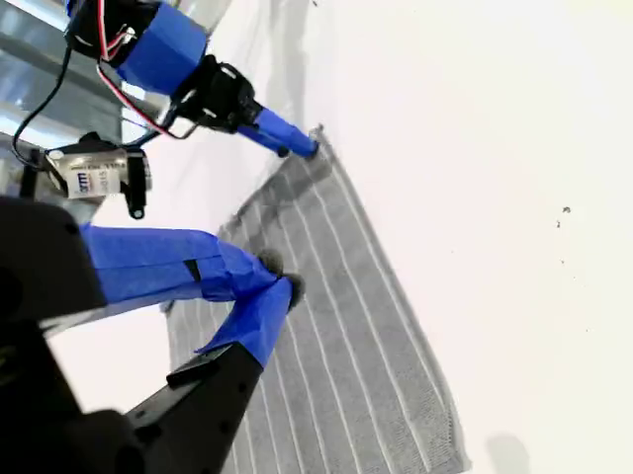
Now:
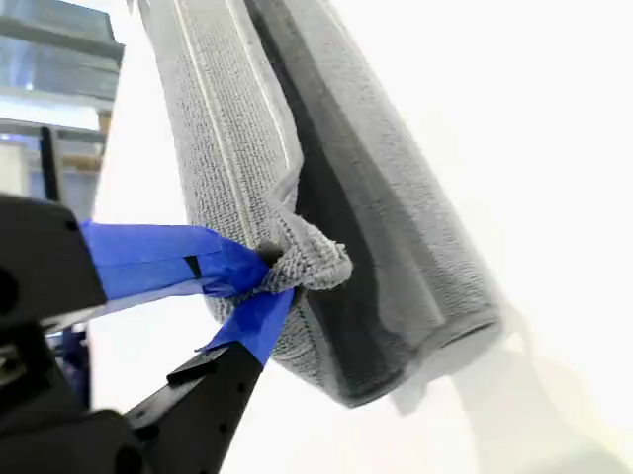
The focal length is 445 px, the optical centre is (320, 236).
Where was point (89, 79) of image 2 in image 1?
[87, 114]
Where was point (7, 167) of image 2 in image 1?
out of view
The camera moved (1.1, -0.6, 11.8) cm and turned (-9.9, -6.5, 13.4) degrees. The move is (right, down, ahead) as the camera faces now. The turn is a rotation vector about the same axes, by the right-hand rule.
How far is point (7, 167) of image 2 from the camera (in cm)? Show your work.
In image 1: out of view, so can't triangulate
Depth by eye ≈ 109.7 cm
